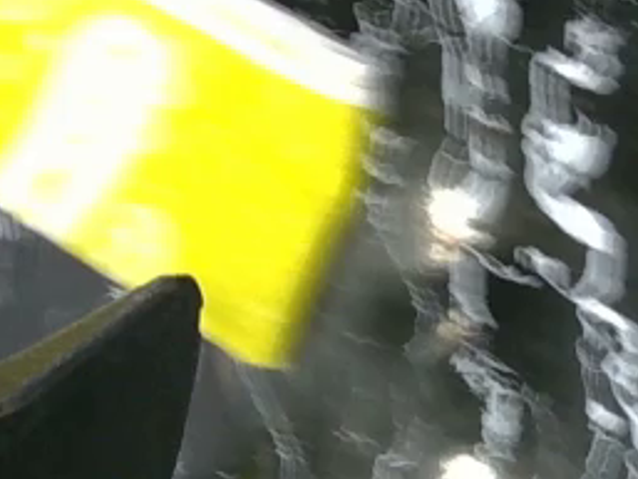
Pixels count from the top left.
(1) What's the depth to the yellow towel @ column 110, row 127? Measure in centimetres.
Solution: 42 cm
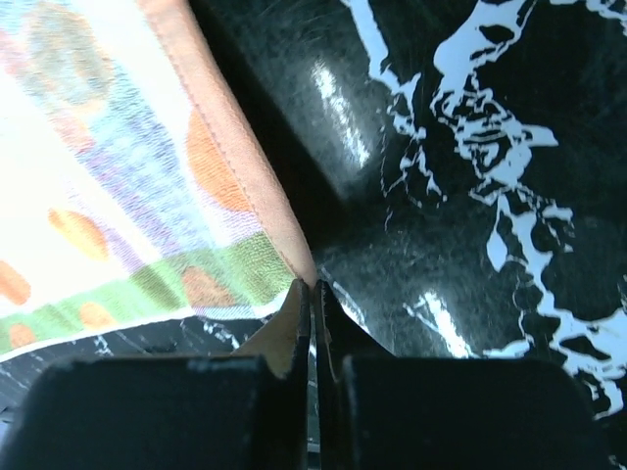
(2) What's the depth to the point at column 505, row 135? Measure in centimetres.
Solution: 11 cm
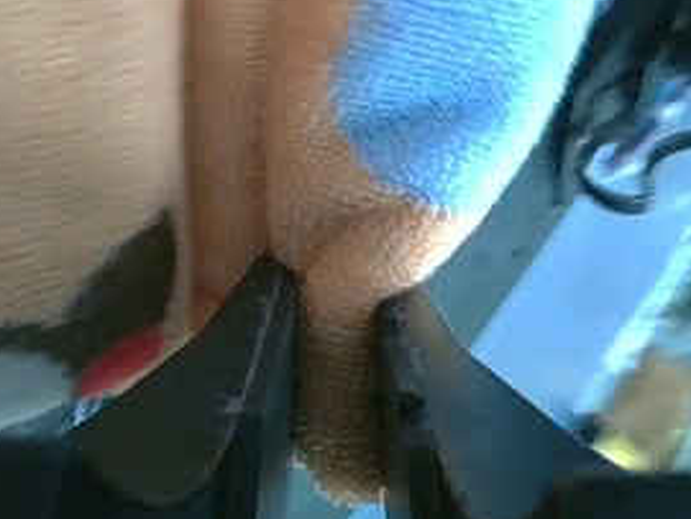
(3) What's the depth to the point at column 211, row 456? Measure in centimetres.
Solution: 8 cm
